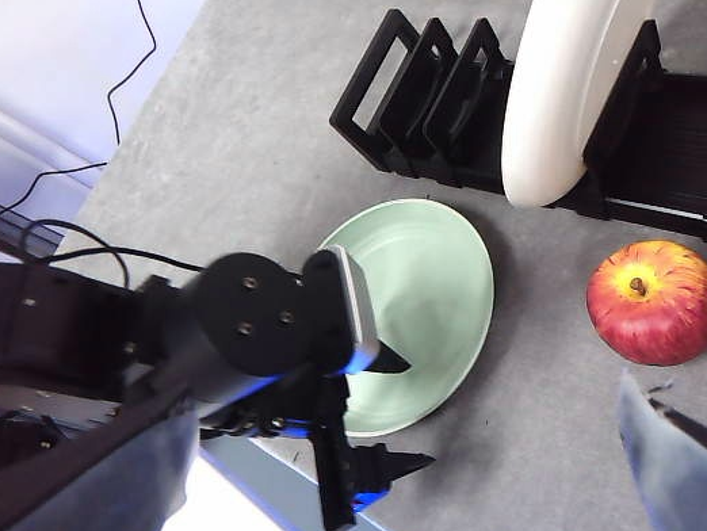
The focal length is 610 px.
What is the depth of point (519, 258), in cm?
46.9
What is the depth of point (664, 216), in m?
0.404
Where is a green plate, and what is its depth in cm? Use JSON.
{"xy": [423, 259], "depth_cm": 51.7}
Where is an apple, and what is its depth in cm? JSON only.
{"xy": [654, 306], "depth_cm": 33.7}
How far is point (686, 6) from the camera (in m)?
0.479
